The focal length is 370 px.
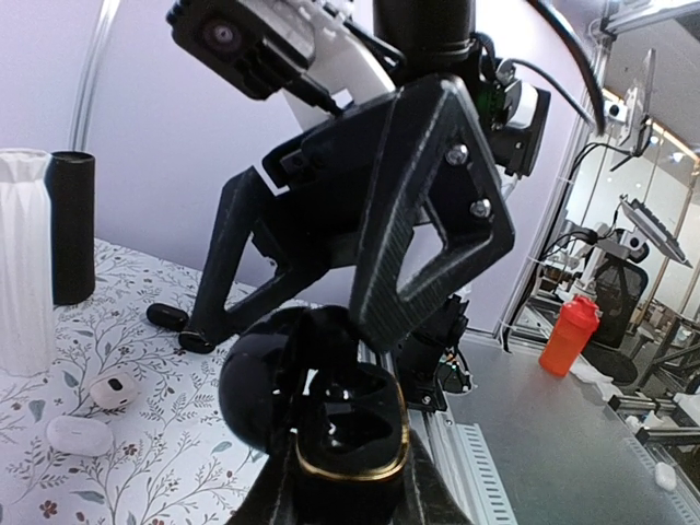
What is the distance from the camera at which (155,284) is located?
0.591 metres

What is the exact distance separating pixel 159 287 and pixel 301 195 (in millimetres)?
512

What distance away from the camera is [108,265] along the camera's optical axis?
0.592 metres

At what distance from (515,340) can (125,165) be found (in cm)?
96.3

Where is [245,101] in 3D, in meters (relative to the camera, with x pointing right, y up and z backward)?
(-0.191, 0.294, -0.644)

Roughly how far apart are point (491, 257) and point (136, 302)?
0.555 metres

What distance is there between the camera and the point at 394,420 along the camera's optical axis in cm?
7.5

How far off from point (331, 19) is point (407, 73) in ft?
0.203

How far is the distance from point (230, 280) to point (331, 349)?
0.075m

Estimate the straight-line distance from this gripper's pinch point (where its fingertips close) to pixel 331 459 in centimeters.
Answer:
3.7

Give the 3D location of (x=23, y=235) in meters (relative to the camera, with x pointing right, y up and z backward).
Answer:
(-0.303, 0.021, -0.259)

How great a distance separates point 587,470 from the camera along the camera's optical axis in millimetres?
406

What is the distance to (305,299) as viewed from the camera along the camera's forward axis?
734 millimetres

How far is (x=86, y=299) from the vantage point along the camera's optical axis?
47.5 cm

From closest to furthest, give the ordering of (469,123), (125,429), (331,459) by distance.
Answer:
(331,459)
(469,123)
(125,429)

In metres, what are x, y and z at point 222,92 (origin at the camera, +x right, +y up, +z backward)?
(-0.237, 0.315, -0.639)

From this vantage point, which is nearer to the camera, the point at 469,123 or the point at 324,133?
the point at 469,123

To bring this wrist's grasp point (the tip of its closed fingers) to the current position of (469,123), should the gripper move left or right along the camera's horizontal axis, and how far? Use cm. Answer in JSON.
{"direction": "right", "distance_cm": 3.8}

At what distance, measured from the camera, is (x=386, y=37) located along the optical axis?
0.172 metres

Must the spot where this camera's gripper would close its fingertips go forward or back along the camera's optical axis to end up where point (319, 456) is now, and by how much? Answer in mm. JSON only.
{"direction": "back", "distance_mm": 32}

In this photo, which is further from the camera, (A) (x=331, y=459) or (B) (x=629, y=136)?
(B) (x=629, y=136)

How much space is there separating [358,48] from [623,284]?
255.2 centimetres

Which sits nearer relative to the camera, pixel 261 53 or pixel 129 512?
pixel 261 53

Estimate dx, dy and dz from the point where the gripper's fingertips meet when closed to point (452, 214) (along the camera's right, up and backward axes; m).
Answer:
(0.036, 0.066, -0.030)

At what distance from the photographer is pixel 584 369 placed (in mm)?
733

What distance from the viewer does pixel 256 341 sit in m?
0.081

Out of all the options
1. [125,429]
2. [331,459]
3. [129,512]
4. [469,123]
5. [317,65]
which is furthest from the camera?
[125,429]
